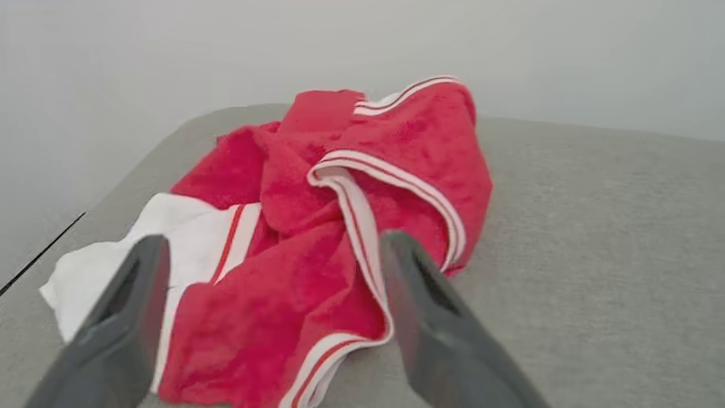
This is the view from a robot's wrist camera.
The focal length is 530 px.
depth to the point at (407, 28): 613mm.
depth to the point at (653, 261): 333mm.
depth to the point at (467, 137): 327mm.
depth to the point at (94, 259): 324mm.
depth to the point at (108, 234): 357mm.
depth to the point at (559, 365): 271mm.
